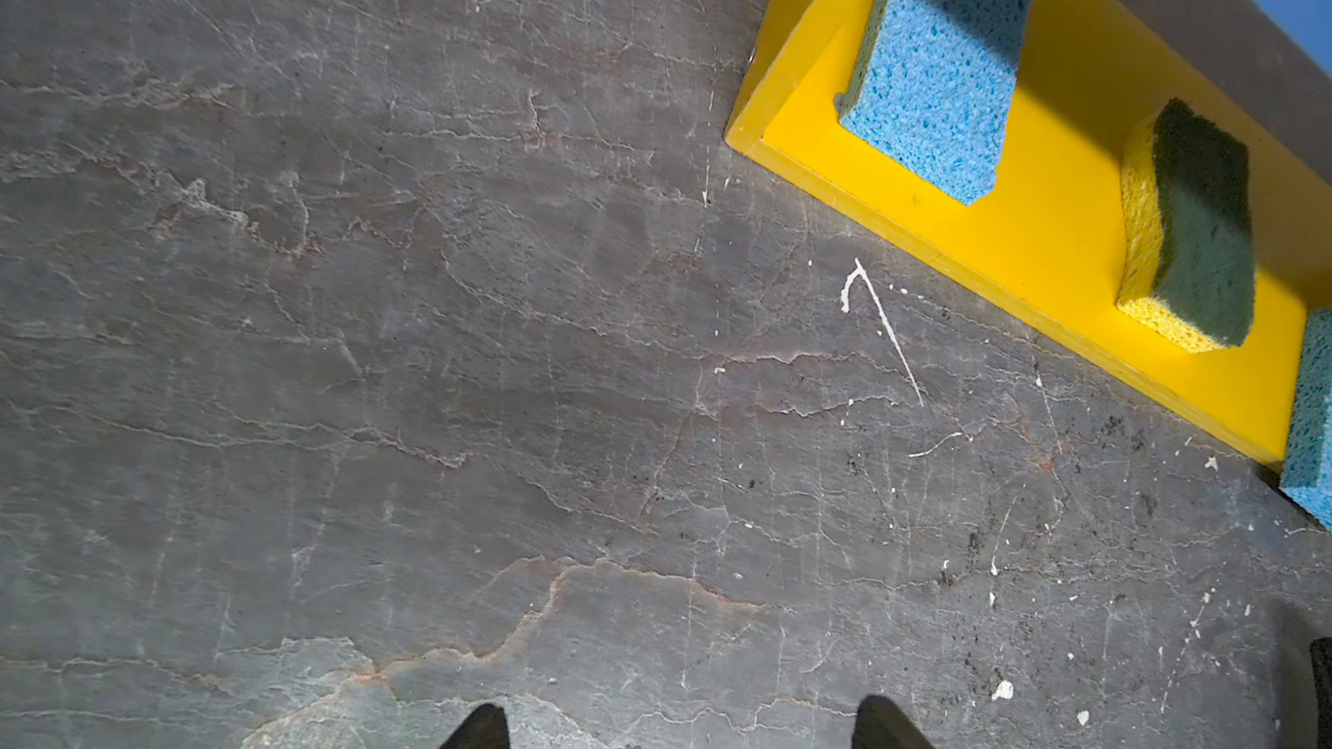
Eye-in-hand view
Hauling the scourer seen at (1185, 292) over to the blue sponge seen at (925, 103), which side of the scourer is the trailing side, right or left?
right

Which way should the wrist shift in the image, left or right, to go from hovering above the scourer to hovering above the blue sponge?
left

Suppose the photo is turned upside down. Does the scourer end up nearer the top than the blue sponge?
yes

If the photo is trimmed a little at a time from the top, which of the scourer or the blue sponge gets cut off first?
the blue sponge

